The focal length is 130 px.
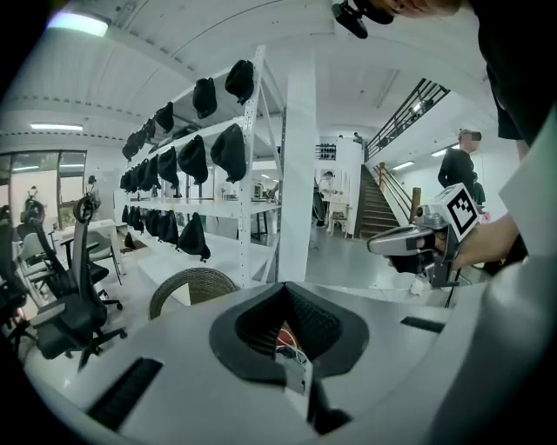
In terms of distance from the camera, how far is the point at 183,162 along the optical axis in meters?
0.499

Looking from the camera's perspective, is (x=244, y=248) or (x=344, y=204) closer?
(x=244, y=248)

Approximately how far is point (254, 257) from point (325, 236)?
228.8 cm

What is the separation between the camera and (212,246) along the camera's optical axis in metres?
1.075

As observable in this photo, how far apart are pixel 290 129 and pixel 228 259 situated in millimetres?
1067

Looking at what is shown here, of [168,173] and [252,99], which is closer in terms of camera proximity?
[252,99]

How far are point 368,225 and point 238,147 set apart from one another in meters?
3.401

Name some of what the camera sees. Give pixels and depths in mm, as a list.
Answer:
- white shelving rack (247, 188): 542 mm
- red vacuum cleaner (285, 336): 527 mm

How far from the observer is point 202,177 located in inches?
23.46

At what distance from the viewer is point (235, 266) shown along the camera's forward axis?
2.723ft

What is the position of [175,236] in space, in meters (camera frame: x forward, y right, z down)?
(0.669, -0.638, 0.097)

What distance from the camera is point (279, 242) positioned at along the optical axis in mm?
1024

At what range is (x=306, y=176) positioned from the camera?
0.902 m

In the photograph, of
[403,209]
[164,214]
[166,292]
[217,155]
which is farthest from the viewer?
[403,209]

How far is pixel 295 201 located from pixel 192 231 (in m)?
0.687

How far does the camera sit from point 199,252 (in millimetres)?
624

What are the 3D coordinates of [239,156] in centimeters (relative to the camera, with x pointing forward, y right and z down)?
(47.7, -16.2, -25.3)

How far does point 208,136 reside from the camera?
0.549m
